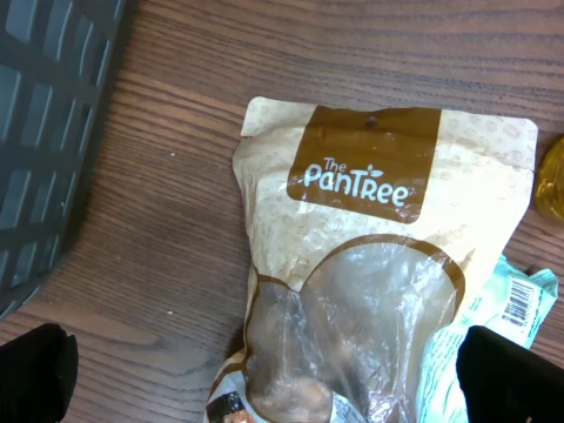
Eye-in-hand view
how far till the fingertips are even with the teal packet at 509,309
About 3.9 inches.
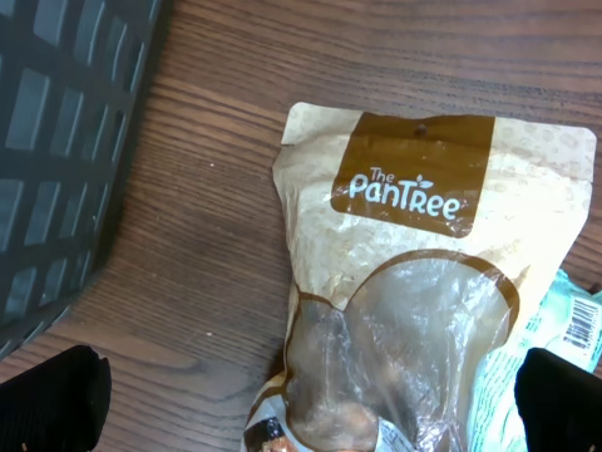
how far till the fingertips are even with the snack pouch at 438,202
About 4.3 inches.
